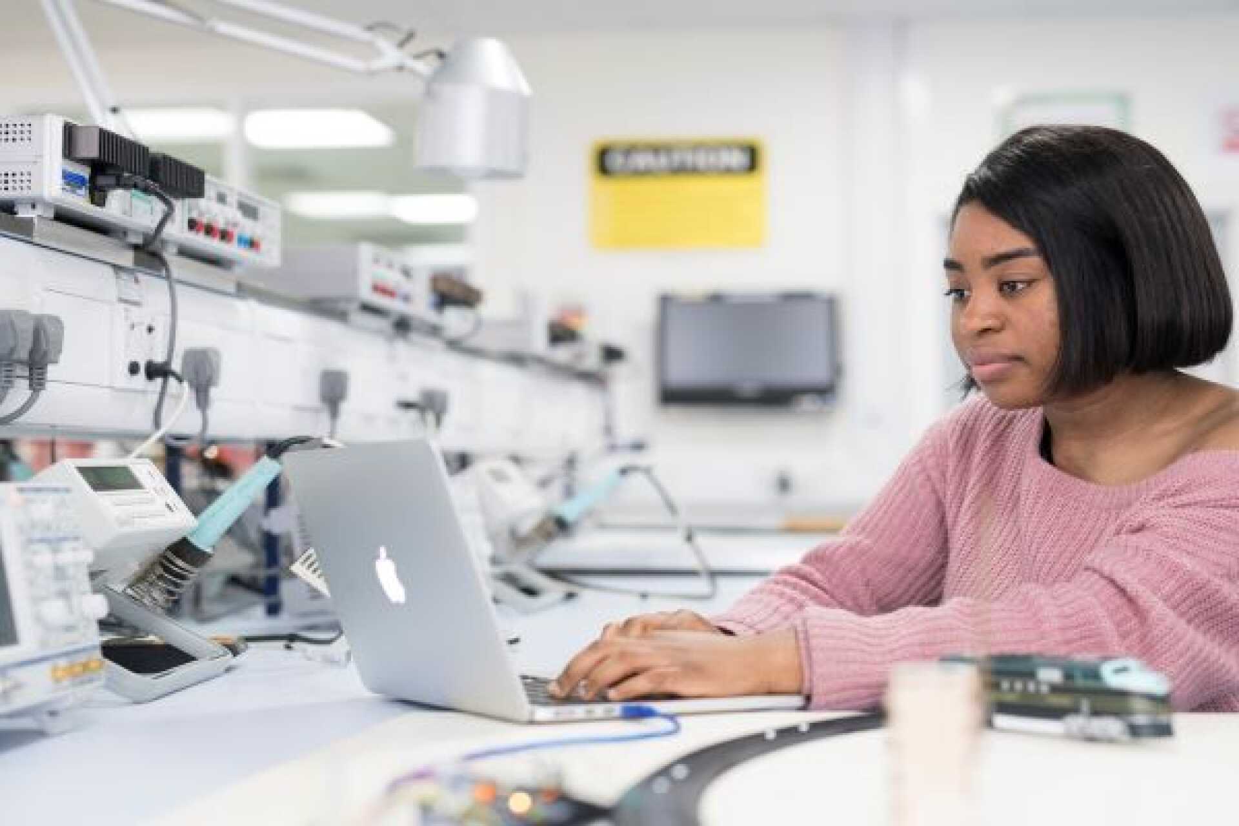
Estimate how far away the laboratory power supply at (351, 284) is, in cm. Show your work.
Edges: (243, 277), (435, 307)
Actual span ≈ 33.7 cm
Span in pixels = √((435 − 243)² + (307 − 277)²) = 194 px
Focal length ≈ 1370 px
Distance = focal length × actual span ÷ span in pixels = 1370 × 33.7 ÷ 194 = 238.0 cm
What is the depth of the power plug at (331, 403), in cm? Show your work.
Edges: (334, 368), (334, 438)
Actual span ≈ 11.6 cm
Span in pixels = 438 − 368 = 70 px
Distance = focal length × actual span ÷ span in pixels = 1370 × 11.6 ÷ 70 = 227.0 cm
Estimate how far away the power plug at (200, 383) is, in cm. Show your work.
Edges: (201, 346), (201, 412)
Actual span ≈ 8.7 cm
Span in pixels = 412 − 346 = 66 px
Distance = focal length × actual span ÷ span in pixels = 1370 × 8.7 ÷ 66 = 180.6 cm
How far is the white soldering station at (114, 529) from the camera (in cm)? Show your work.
Edges: (51, 465), (132, 574)
Actual span ≈ 13.5 cm
Span in pixels = √((132 − 51)² + (574 − 465)²) = 136 px
Distance = focal length × actual span ÷ span in pixels = 1370 × 13.5 ÷ 136 = 136.0 cm
